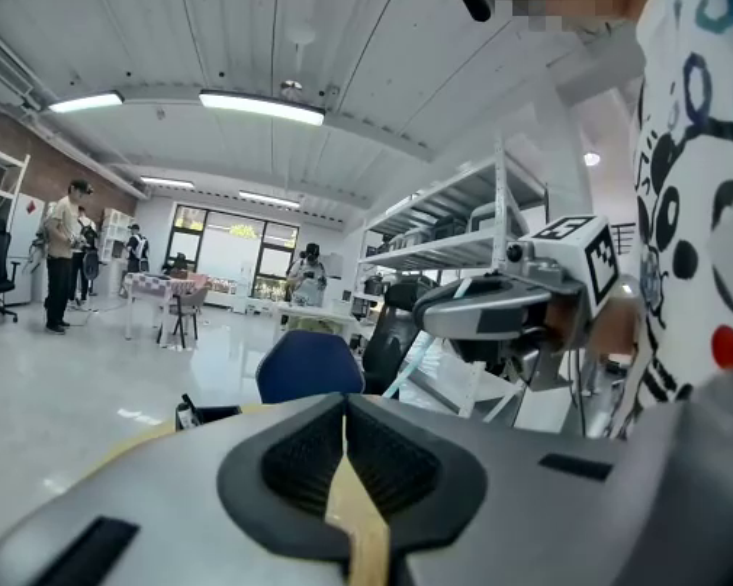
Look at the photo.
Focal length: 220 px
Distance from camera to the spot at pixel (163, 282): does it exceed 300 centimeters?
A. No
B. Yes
A

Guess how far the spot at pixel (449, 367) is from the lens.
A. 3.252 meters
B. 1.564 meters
B

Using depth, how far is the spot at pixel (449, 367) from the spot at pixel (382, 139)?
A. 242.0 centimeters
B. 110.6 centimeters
A

